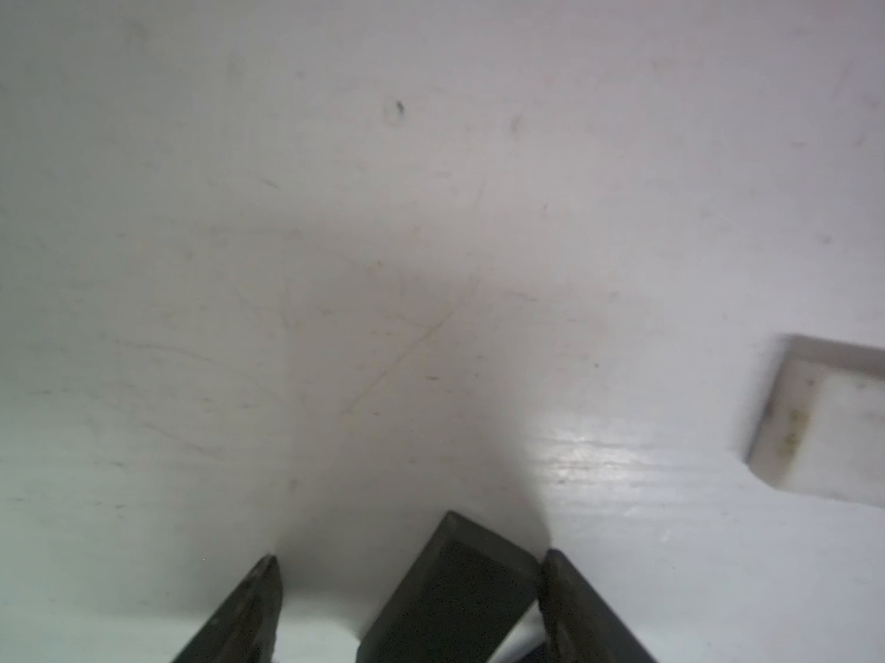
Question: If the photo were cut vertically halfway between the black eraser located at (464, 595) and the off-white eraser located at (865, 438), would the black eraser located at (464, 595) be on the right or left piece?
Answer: Left.

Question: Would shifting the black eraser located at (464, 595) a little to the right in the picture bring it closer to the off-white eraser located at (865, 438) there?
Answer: Yes.

